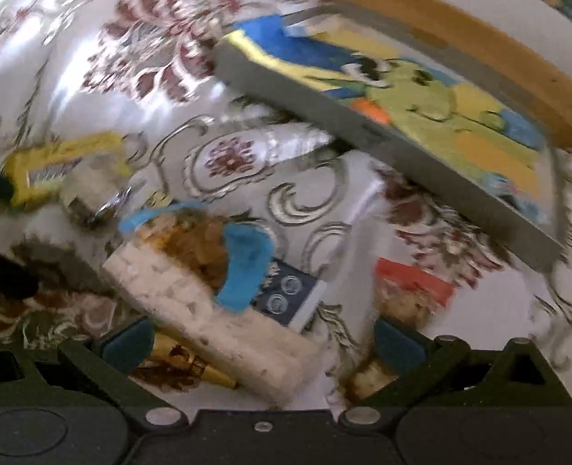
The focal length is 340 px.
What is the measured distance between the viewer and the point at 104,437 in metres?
0.04

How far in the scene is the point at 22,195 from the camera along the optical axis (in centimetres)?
21.1

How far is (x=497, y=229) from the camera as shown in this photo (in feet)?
0.76

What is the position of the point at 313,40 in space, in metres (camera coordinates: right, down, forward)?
(0.038, -0.242, 0.382)

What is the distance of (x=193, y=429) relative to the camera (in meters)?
0.05

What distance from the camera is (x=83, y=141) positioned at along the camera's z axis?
254mm

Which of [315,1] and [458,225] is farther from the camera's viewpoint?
[315,1]

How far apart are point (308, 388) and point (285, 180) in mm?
147

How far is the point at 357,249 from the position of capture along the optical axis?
0.788 ft

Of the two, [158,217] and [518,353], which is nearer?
[518,353]

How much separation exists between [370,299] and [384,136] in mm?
121

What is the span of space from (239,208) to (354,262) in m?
0.09

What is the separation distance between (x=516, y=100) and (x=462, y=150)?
177 millimetres

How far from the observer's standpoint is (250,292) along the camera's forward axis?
18.4cm

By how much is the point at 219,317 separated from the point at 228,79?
23.6cm

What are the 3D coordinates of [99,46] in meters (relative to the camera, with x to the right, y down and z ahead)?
(-0.189, -0.195, 0.277)

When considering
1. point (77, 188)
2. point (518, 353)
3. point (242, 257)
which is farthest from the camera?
point (77, 188)

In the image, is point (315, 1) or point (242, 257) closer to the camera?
point (242, 257)

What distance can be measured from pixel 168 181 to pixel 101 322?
0.386 ft

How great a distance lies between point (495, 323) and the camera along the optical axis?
0.675 ft

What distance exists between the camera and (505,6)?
0.34m

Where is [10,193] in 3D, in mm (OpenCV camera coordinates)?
(-210, -31, 197)

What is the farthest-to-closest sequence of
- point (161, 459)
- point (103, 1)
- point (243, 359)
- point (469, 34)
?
1. point (469, 34)
2. point (103, 1)
3. point (243, 359)
4. point (161, 459)
